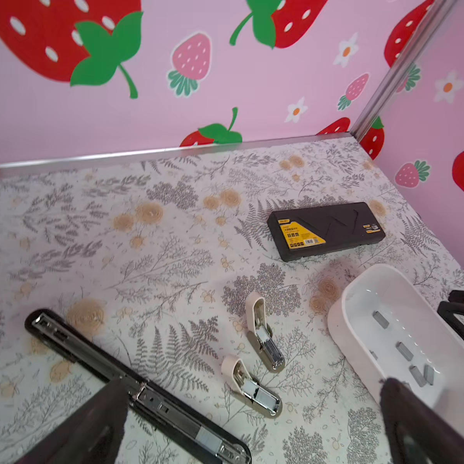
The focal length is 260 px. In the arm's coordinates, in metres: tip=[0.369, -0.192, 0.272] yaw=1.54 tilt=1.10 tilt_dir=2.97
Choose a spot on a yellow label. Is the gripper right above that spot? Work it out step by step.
Yellow label: pixel (299, 237)
Spot straight below the gripper: (194, 425)
Error right in the picture ≈ 0.150 m
Error up in the picture ≈ 0.263 m
Picture right, in the arm's axes = (cos(yaw), sin(yaw)) = (cos(1.54), sin(1.54)) = (0.031, 1.000)
Picture up, in the arm's axes = (-sin(yaw), cos(yaw)) = (-1.000, 0.031)
Move = error right × picture right + error up × picture up = 0.150 × (0.031, 1.000) + 0.263 × (-1.000, 0.031) = (-0.258, 0.158) m
New position = tip + move = (0.369, -0.192) + (-0.258, 0.158) = (0.111, -0.034) m
Distance to move = √((-0.258)² + 0.158²) = 0.303 m
Lined up (within 0.02 m)? 0.303 ≥ 0.02, so no
